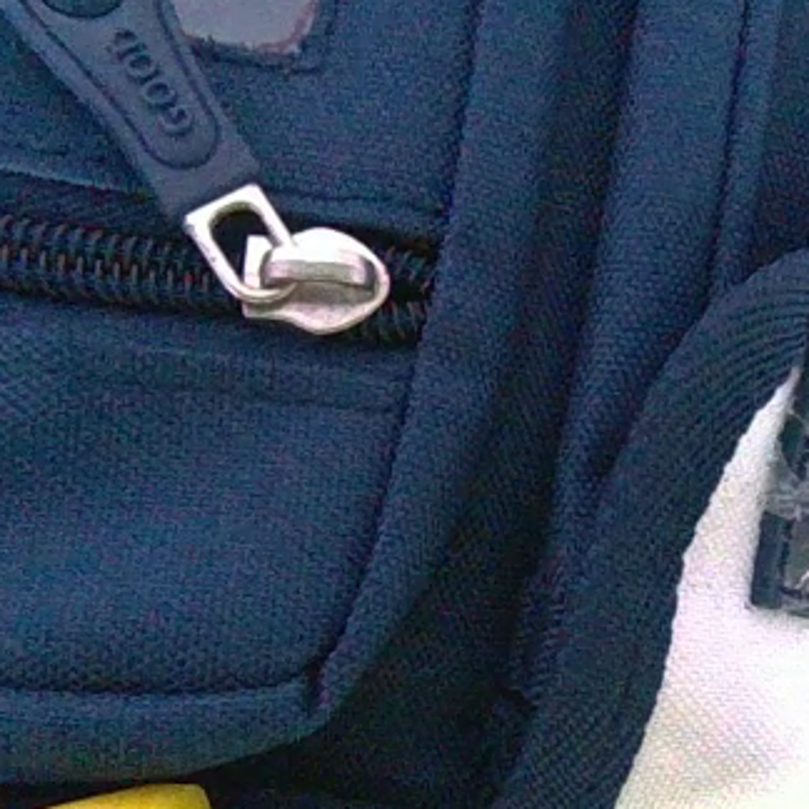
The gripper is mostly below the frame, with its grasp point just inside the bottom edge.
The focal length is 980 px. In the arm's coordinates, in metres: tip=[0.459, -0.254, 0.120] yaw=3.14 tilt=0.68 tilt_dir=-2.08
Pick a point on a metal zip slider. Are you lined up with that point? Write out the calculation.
Metal zip slider: at (298, 268)
Spot straight below the gripper: (528, 759)
Error right in the picture ≈ -0.024 m
Error up in the picture ≈ 0.048 m
Picture right, in the arm's axes = (cos(yaw), sin(yaw)) = (cos(3.14), sin(3.14)) = (-1.000, 0.002)
Picture up, in the arm's axes = (-sin(yaw), cos(yaw)) = (-0.002, -1.000)
Move = error right × picture right + error up × picture up = -0.024 × (-1.000, 0.002) + 0.048 × (-0.002, -1.000) = (0.024, -0.048) m
Goal = tip + move = (0.459, -0.254) + (0.024, -0.048) = (0.483, -0.302) m
Distance to move = √(0.024² + (-0.048)²) = 0.054 m
Lined up (within 0.02 m)? 0.054 ≥ 0.02, so no
